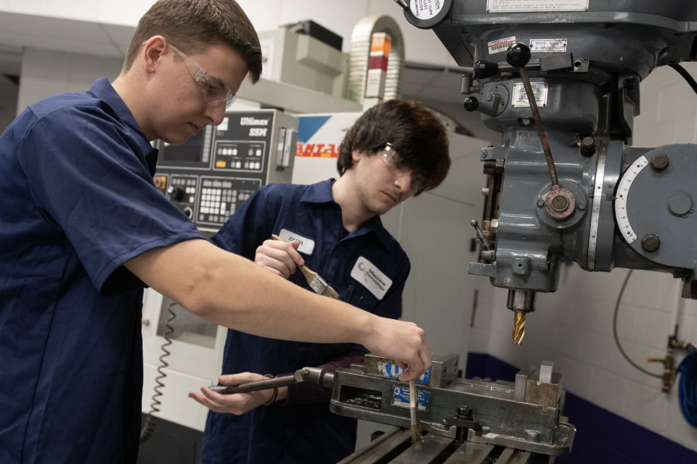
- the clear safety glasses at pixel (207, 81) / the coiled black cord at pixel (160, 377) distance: 1.28 meters
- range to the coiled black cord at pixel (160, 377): 2.42 meters
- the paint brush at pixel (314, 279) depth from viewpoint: 1.61 meters
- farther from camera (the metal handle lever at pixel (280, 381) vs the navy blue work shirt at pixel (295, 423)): The navy blue work shirt
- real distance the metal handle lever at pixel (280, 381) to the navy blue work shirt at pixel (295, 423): 0.35 meters
